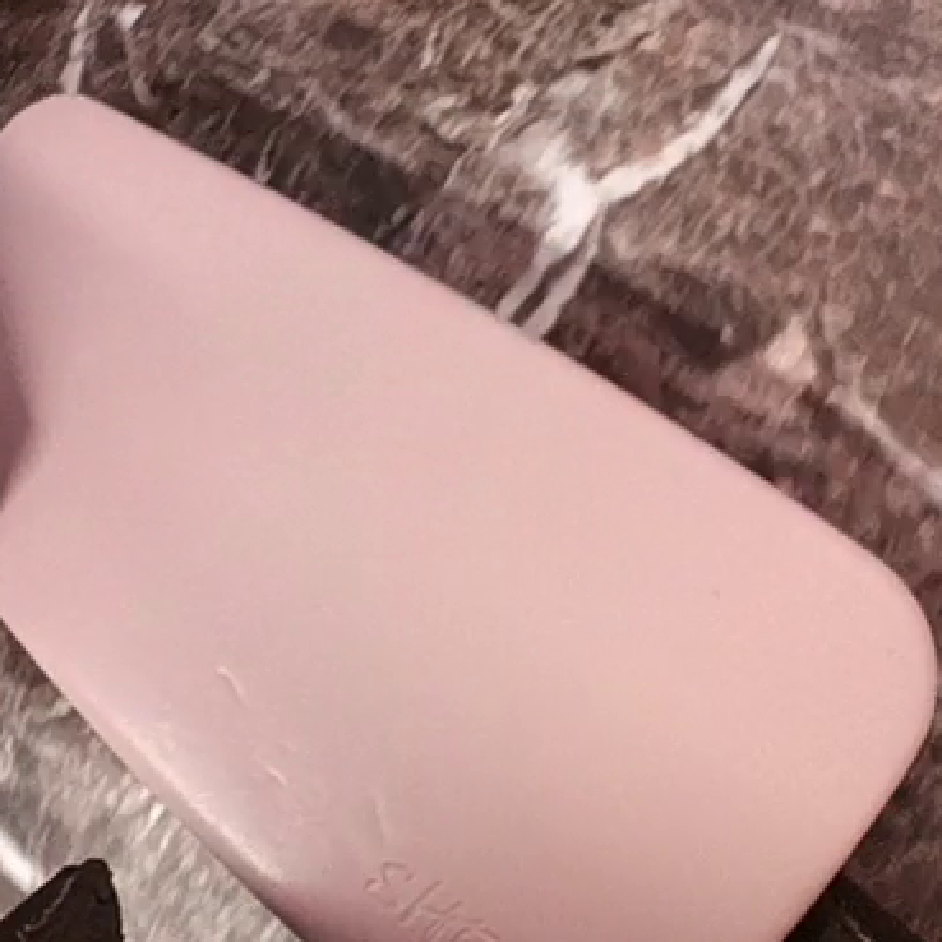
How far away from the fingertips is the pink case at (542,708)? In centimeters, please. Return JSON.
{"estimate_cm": 3.3}
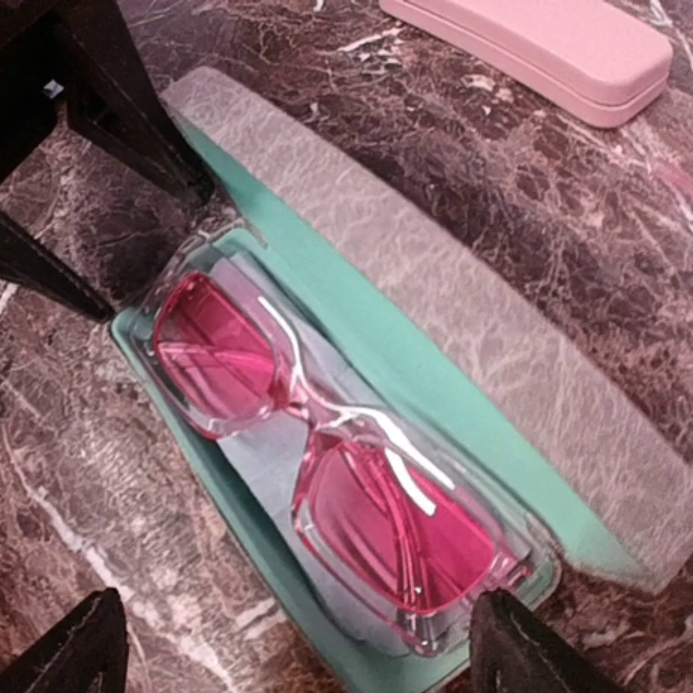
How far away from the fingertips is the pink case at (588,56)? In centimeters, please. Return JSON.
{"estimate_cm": 23.6}
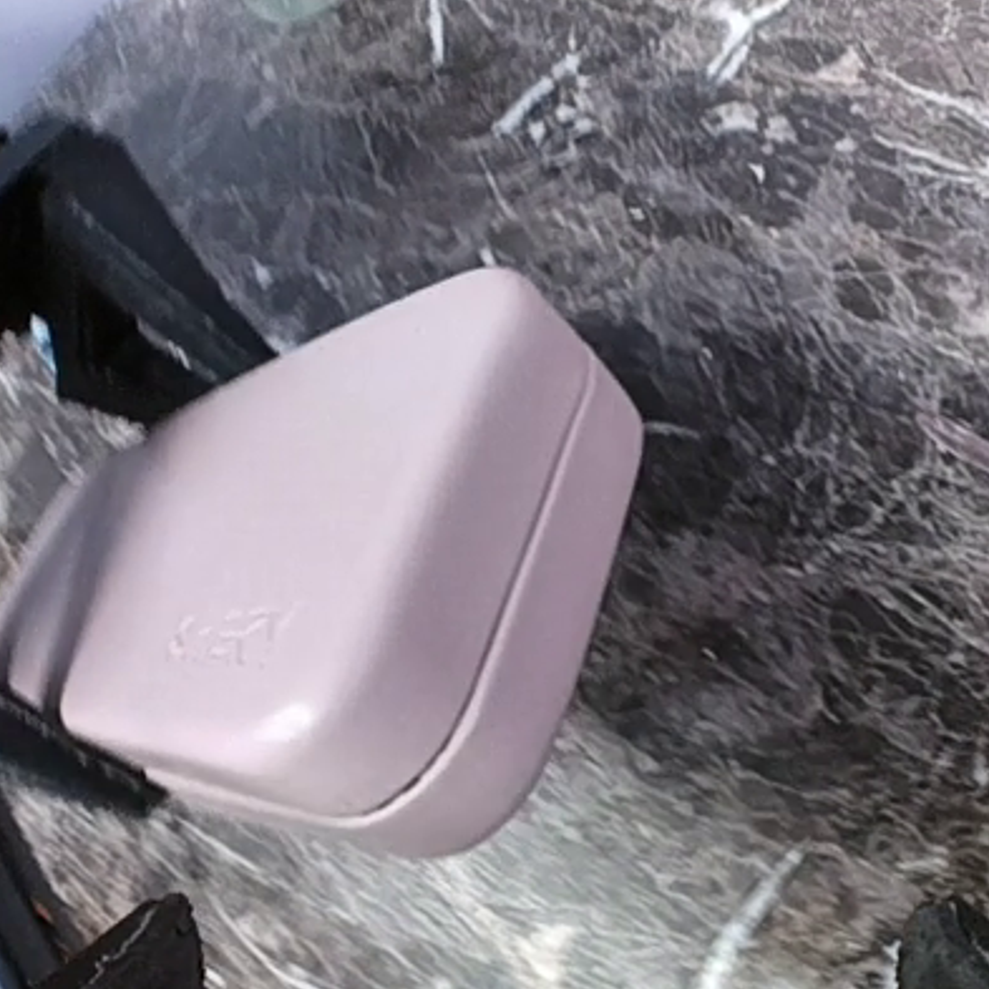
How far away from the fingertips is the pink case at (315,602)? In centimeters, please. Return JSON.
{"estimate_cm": 5.2}
